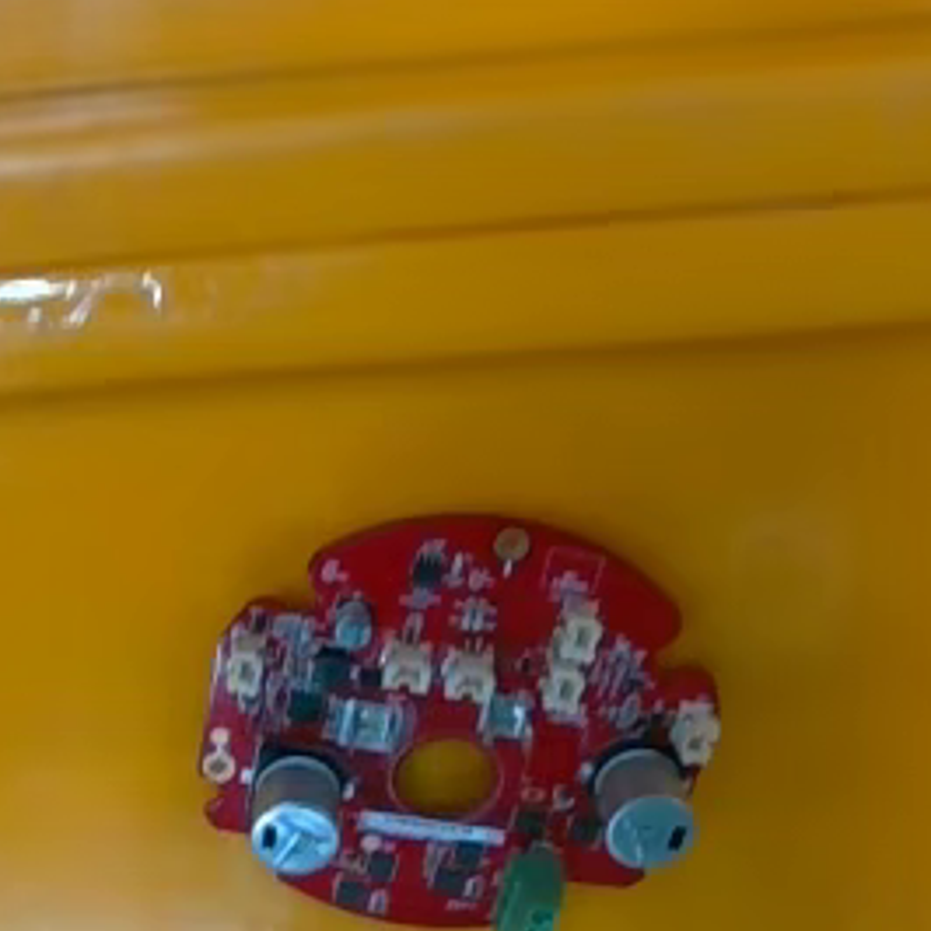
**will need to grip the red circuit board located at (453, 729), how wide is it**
~0.088 m

